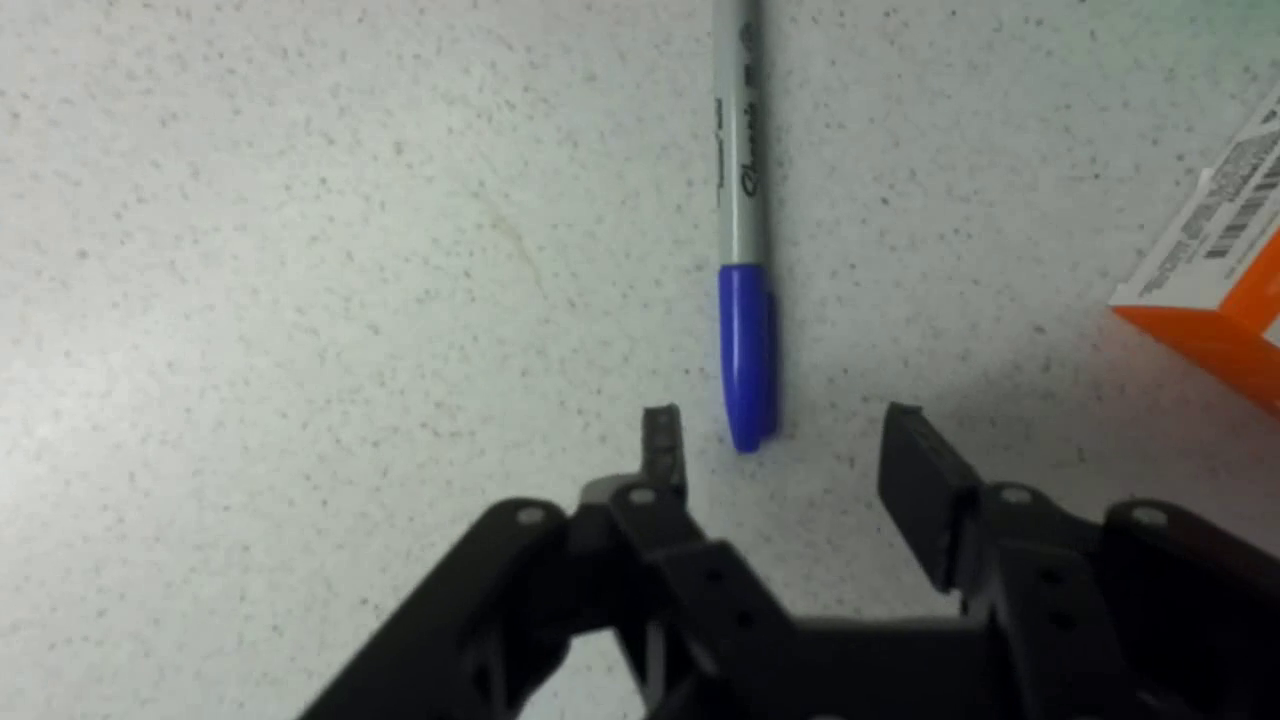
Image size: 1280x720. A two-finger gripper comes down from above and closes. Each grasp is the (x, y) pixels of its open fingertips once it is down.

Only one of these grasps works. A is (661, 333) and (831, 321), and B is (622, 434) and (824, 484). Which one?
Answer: A

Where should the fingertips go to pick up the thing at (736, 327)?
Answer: [[682, 358], [808, 349]]

